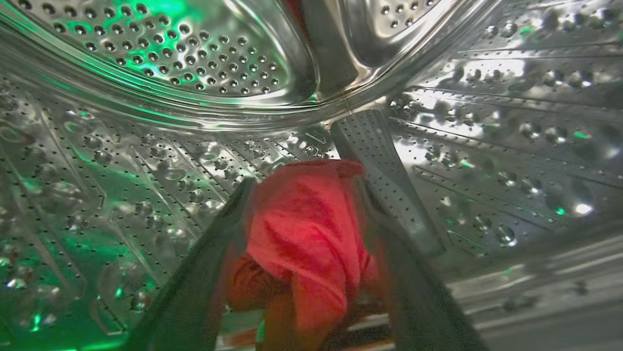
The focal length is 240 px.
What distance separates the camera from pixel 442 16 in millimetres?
265

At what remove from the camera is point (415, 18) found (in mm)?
275
